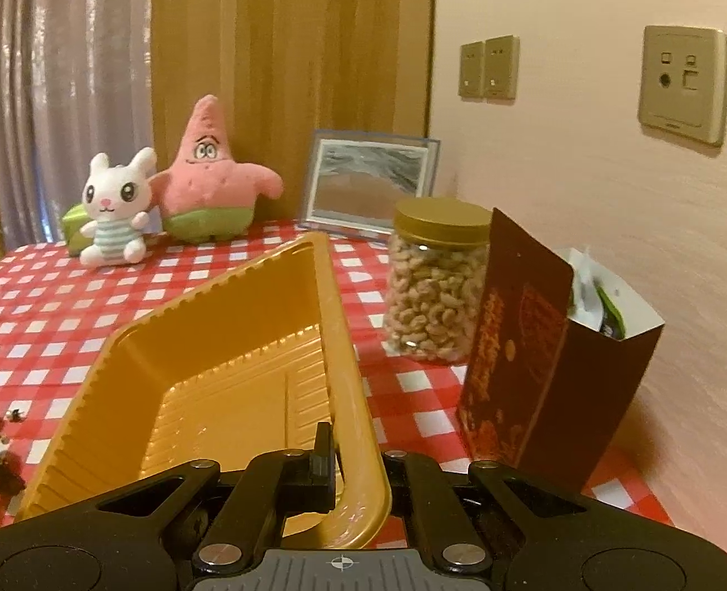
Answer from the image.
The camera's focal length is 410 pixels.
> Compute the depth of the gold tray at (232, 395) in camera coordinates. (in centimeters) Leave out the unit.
26.0
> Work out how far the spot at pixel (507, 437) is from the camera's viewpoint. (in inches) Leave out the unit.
8.6
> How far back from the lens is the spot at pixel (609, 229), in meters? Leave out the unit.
0.310
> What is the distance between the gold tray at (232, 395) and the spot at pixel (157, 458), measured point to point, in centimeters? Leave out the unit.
6.7
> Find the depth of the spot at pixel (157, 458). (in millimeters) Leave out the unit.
229
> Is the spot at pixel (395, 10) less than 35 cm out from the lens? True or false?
False.
